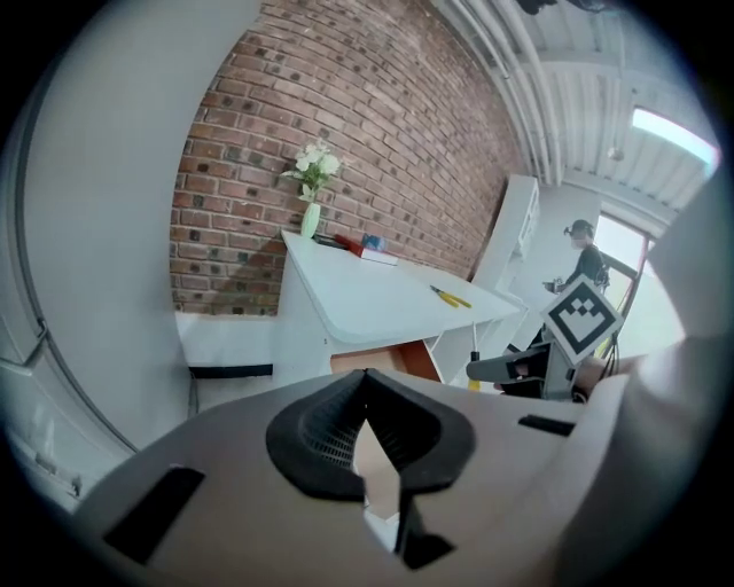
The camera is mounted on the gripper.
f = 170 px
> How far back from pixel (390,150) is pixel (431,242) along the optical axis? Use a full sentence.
Relative to pixel (390,150), pixel (431,242) is further back by 428mm.
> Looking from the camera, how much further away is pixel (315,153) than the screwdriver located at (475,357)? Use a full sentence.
The distance from the camera to pixel (315,153) minus the distance to the screwdriver located at (475,357) comes out to 226mm.
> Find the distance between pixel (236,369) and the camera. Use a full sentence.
Along the camera's viewing axis, pixel (236,369) is 682mm out.
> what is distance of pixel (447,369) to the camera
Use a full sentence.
The camera sees pixel (447,369) at a depth of 874mm.
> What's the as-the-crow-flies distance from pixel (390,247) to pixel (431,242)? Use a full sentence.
The Euclidean distance from pixel (390,247) to pixel (431,242) measures 356mm.
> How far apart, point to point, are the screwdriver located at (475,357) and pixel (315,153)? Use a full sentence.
A straight line from the screwdriver located at (475,357) to pixel (315,153) would be 649mm long.
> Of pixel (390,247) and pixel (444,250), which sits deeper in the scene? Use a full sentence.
Seen from the camera, of pixel (390,247) and pixel (444,250) the further one is pixel (444,250).
